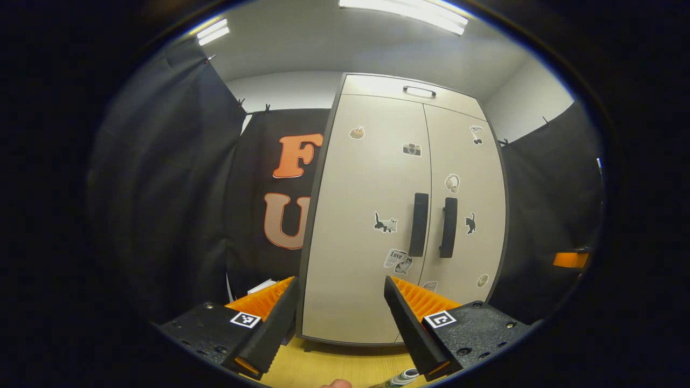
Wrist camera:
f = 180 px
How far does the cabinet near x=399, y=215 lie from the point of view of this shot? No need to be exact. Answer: It's about 36 cm away.
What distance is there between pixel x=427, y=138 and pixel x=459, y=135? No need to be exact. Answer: Best guess: 12 cm.
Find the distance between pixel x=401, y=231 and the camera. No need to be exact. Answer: About 35 cm from the camera.
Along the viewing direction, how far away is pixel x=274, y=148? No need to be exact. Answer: I'd say 94 cm.
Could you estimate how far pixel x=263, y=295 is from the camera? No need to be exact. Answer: The camera is 10 cm from pixel x=263, y=295.
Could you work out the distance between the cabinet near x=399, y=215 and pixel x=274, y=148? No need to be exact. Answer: It's about 88 cm.
